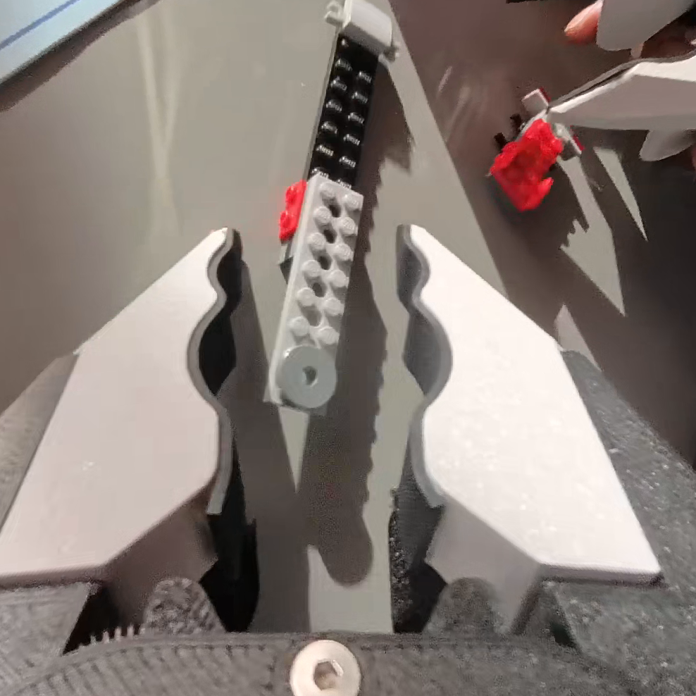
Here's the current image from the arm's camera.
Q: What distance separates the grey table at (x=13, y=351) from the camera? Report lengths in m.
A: Somewhere near 0.120 m.
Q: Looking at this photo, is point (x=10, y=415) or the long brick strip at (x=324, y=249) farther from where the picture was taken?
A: The more distant is the long brick strip at (x=324, y=249).
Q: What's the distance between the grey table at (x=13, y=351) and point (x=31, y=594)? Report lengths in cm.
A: approx 7.4 cm
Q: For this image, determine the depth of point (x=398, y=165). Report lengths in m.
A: I'd estimate 0.189 m.
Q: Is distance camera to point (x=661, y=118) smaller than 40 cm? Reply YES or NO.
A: YES
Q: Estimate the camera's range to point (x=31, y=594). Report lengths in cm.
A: Somewhere near 6.2 cm.
